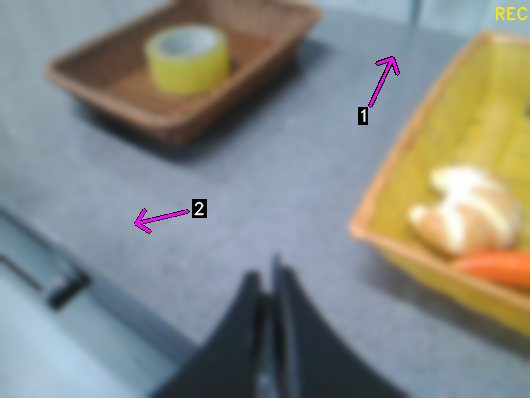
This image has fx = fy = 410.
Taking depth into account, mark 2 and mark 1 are 454mm apart.
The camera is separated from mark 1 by 629mm.
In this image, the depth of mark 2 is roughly 420mm.
